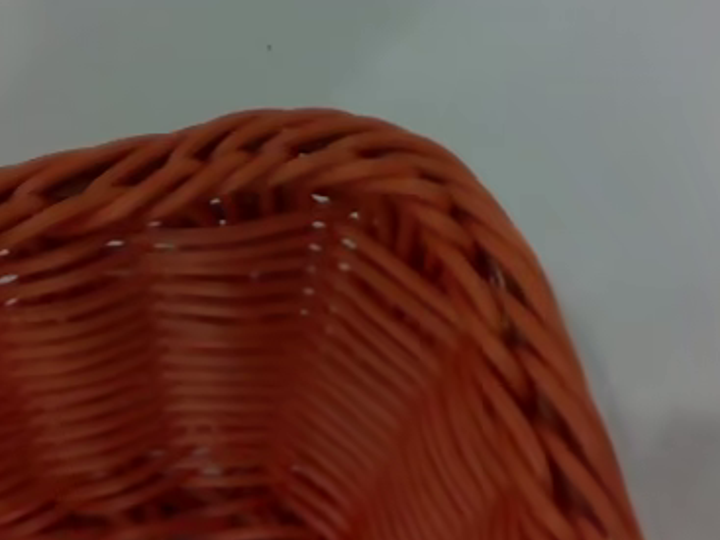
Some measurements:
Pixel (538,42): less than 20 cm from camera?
No

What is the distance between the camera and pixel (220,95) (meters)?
0.284 m

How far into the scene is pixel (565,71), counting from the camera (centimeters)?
29.9 cm

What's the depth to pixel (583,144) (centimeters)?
29.2 cm

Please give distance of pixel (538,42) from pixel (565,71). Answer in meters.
0.010 m

